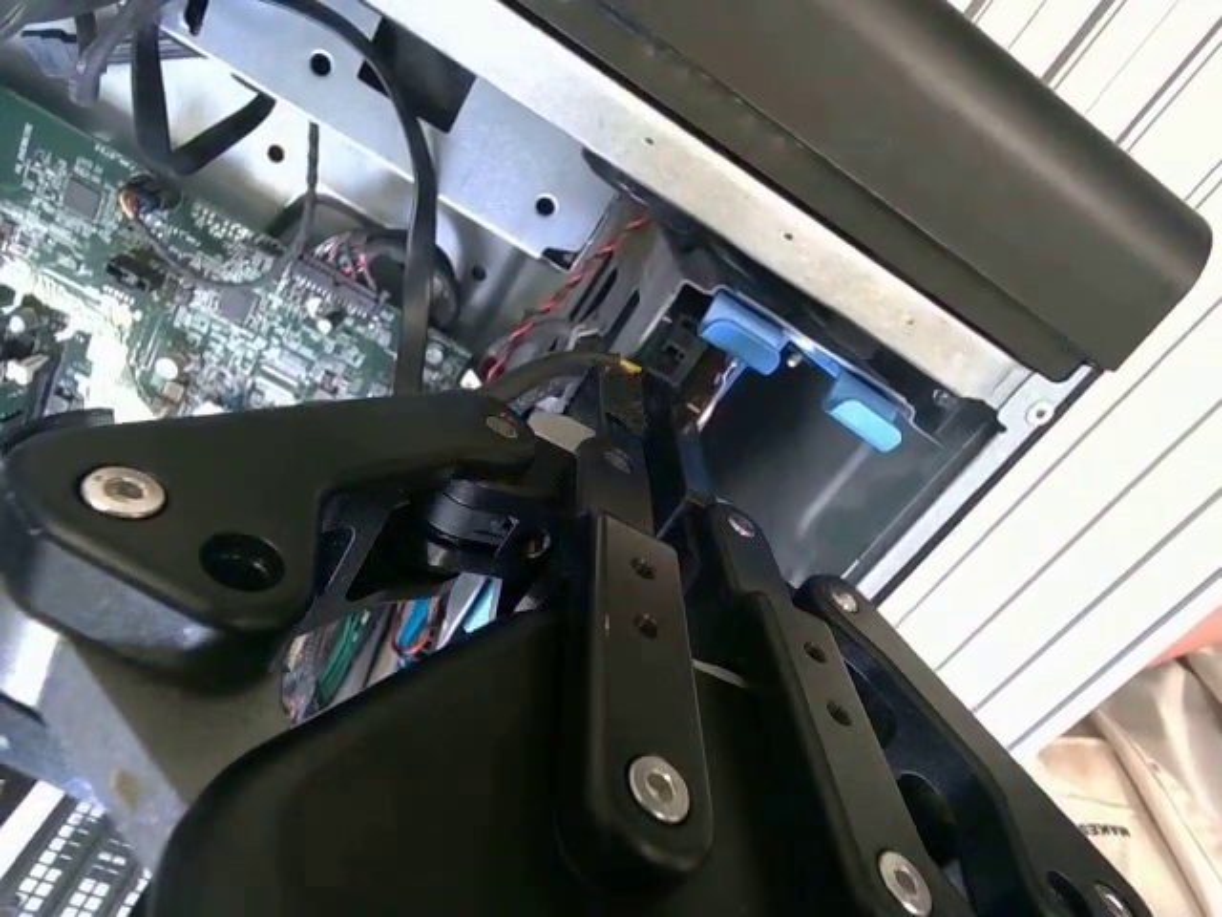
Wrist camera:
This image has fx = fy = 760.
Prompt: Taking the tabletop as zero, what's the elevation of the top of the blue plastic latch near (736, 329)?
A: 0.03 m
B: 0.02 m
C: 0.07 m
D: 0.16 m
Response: D

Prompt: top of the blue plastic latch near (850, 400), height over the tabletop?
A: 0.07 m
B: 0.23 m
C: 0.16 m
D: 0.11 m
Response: C

